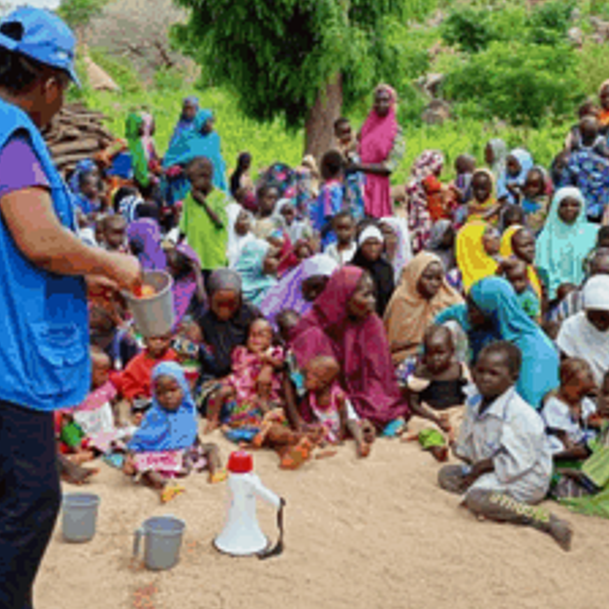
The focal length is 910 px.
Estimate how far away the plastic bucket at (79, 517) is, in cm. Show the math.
Endpoints: (79, 491), (79, 543)
Physical size: about 23.0 cm
Size in pixels = 543 - 491 = 52 px
Depth = focal length * physical size / size in pixels = 910 * 23.0 / 52 = 402.5 cm
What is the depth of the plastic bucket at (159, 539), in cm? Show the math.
Endpoints: (159, 515), (159, 571)
Physical size: about 23.3 cm
Size in pixels = 571 - 515 = 56 px
Depth = focal length * physical size / size in pixels = 910 * 23.3 / 56 = 378.6 cm
